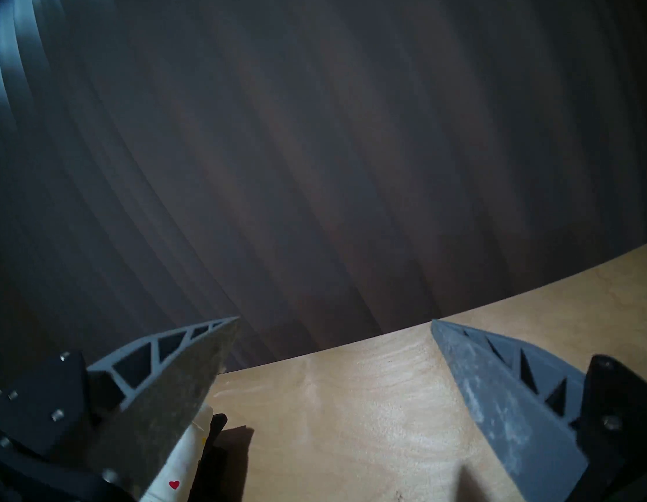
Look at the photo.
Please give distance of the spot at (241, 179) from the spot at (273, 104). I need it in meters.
The estimated distance from the spot at (273, 104) to the spot at (241, 179) is 0.246 m.
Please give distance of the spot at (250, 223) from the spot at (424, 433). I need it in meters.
The estimated distance from the spot at (424, 433) to the spot at (250, 223) is 0.812 m.
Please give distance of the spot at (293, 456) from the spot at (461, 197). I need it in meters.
The estimated distance from the spot at (461, 197) to the spot at (293, 456) is 0.715 m.
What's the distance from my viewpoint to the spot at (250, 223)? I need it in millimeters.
From where the picture was taken, the spot at (250, 223) is about 929 mm away.
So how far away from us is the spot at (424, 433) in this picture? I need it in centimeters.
The camera is separated from the spot at (424, 433) by 22.9 cm.
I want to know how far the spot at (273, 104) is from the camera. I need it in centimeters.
The camera sees the spot at (273, 104) at a depth of 74.7 cm.
